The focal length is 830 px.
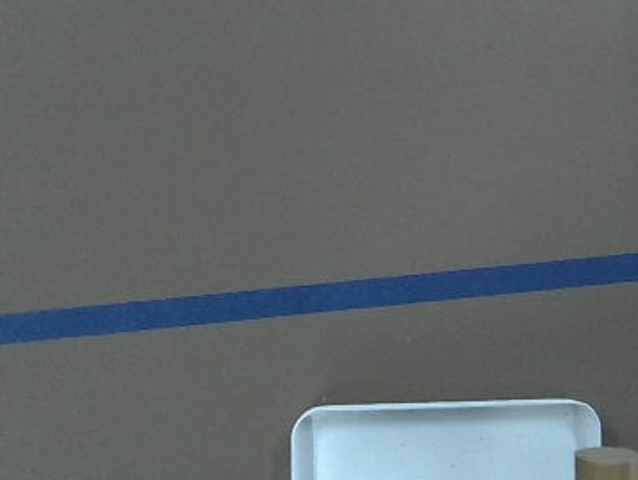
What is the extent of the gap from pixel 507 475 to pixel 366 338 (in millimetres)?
69

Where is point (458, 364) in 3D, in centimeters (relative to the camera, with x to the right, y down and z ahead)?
(4.9, 4.3, 28.4)

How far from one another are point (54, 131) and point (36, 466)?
0.371 feet

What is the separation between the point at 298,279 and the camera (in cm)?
28.7

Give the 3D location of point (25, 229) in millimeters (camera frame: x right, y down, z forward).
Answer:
(-98, -3, 291)

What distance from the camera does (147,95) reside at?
292 mm

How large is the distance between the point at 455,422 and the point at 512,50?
131 mm

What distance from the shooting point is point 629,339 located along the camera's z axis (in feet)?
0.927

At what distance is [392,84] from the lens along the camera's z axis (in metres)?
0.290

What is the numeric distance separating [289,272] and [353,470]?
72 millimetres

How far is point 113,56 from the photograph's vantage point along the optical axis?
0.962 ft

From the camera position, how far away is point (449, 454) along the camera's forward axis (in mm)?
281

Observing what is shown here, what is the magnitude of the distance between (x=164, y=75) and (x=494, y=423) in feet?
0.538

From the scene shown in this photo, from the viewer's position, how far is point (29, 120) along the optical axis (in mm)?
293

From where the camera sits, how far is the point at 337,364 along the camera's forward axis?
0.937ft

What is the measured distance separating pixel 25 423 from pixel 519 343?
170 millimetres

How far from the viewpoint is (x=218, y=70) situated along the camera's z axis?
11.49 inches

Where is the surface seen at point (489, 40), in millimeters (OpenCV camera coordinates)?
(59, -70, 290)
